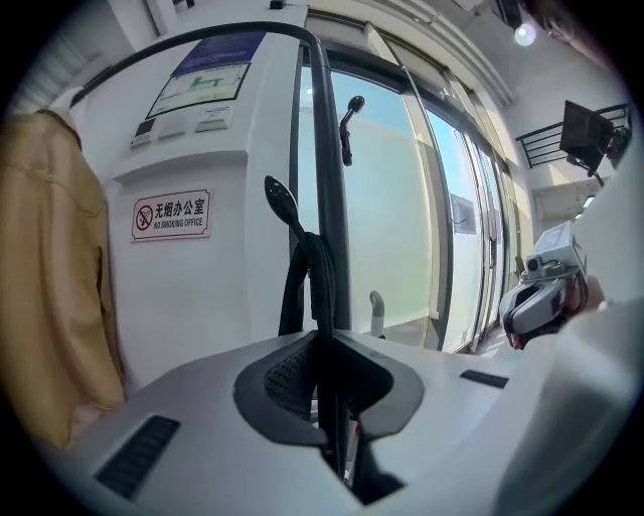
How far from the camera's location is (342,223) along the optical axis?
0.120 metres

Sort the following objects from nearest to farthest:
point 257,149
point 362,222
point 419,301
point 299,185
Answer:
1. point 257,149
2. point 299,185
3. point 362,222
4. point 419,301

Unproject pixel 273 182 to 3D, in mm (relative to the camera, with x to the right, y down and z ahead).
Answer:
(-41, -62, 115)

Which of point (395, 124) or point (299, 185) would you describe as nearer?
point (299, 185)

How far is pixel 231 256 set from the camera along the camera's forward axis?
315 mm

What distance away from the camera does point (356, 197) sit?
0.751 meters

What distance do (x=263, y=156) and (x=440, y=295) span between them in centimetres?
117.3

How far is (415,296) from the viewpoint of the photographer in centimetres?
87.9

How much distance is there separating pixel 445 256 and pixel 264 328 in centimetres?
104.9

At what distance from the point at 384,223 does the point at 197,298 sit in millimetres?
866

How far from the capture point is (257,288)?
0.993ft

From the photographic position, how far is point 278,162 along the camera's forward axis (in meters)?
0.301

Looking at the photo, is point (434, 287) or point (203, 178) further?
point (434, 287)

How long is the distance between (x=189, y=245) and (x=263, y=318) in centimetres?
24.6

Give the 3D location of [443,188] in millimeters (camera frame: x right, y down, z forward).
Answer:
(769, -444, 777)

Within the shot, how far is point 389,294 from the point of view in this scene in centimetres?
82.6

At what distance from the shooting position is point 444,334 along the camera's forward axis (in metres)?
0.811

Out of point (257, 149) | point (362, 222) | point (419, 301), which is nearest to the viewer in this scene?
point (257, 149)

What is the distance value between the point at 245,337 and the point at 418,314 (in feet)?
3.369

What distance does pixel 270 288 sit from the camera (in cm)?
30.7

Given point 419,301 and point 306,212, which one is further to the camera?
point 419,301

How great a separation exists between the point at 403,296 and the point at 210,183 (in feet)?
3.370

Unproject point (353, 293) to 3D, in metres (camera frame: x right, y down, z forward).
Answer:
(0.158, 0.184, 0.766)
